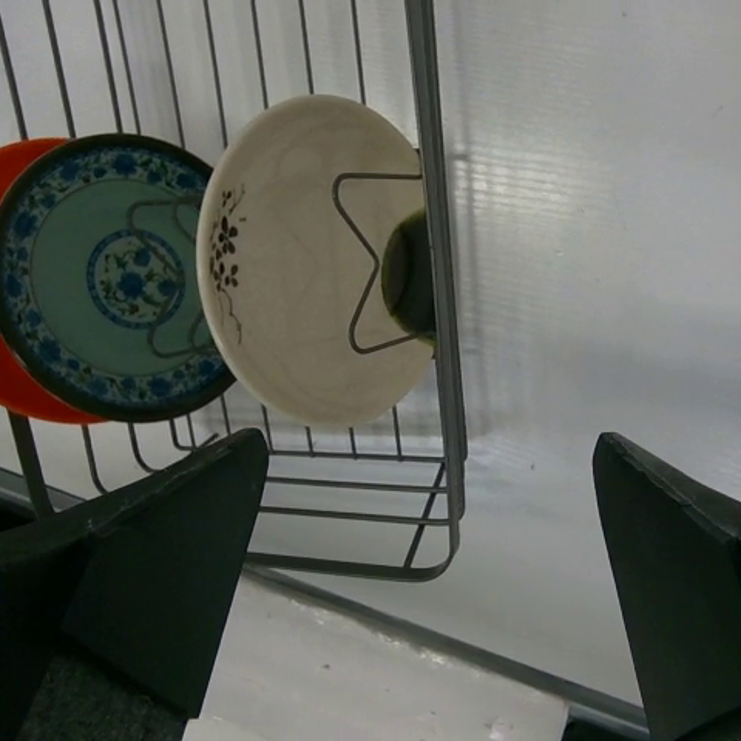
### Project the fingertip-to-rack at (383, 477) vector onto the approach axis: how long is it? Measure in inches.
~4.5 inches

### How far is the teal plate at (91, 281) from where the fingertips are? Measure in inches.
~8.8 inches

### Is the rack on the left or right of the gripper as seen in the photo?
left

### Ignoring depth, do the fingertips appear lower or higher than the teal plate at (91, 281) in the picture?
lower

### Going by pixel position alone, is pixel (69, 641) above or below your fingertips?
below

